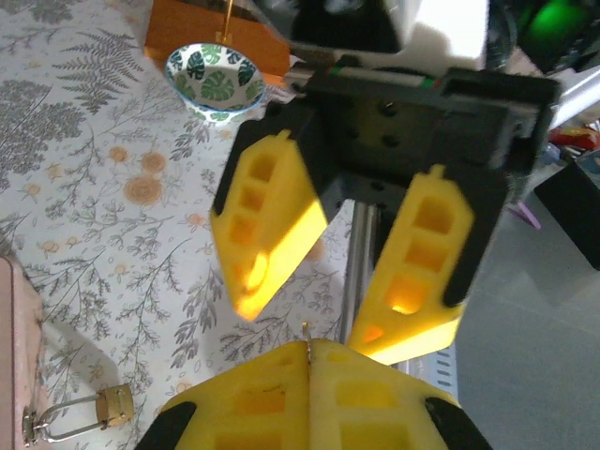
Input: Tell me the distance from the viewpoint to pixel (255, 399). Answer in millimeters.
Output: Close to 73 millimeters.
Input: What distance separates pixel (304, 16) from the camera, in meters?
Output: Somewhere near 0.103 meters.
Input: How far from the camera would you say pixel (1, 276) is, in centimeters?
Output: Pixel (1, 276) sits about 25.1 centimeters away.
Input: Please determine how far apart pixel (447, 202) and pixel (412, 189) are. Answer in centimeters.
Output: 1.0 centimeters
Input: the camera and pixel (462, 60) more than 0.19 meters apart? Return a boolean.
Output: false
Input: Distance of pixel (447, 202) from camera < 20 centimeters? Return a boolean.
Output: true
